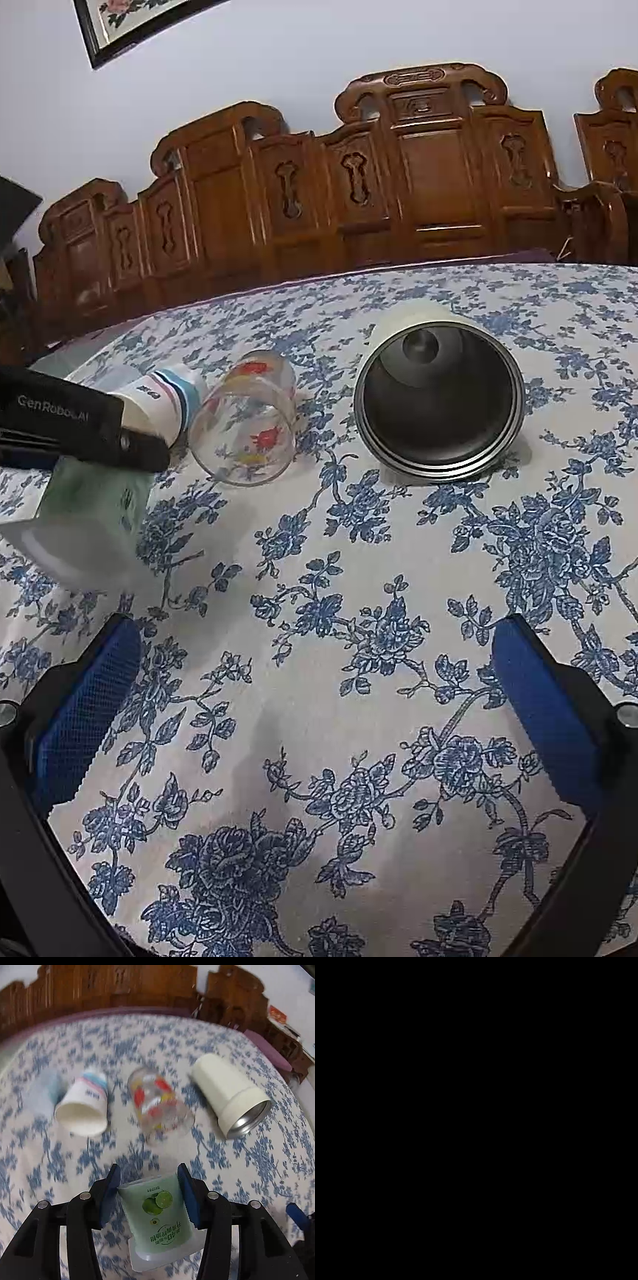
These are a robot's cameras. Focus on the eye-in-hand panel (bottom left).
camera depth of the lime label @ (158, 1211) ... 8.4 cm
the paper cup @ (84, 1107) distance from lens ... 16.1 cm
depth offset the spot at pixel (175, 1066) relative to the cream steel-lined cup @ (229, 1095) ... 12.4 cm
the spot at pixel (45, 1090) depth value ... 18.2 cm
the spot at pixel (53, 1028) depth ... 41.3 cm
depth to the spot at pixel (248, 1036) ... 82.3 cm
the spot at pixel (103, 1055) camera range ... 30.5 cm
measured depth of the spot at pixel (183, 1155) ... 19.9 cm
